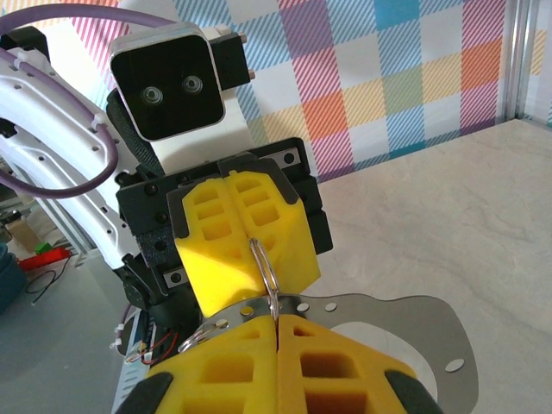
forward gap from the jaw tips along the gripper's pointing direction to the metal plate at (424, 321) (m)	0.017
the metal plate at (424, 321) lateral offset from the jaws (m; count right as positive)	0.049
